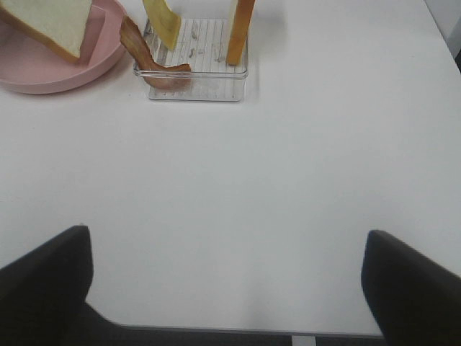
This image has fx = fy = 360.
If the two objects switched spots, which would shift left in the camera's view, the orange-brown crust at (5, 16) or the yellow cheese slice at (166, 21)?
the yellow cheese slice

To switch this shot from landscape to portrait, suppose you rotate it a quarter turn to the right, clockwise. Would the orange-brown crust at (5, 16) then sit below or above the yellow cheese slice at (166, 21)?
above

